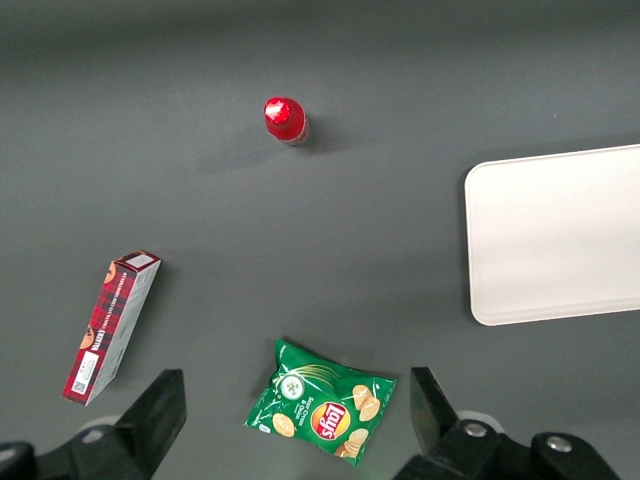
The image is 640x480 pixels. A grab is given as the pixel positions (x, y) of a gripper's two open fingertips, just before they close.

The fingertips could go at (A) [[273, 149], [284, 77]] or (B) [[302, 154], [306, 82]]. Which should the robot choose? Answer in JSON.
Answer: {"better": "A", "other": "slips"}

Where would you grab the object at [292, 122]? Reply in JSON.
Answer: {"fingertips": [[263, 134], [303, 101]]}

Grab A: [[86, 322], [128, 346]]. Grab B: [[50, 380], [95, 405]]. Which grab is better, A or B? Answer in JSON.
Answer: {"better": "A", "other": "slips"}

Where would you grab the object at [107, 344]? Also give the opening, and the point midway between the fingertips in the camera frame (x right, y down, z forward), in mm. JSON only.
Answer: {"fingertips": [[84, 317], [136, 338]], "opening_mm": 85, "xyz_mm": [-326, 127, 593]}

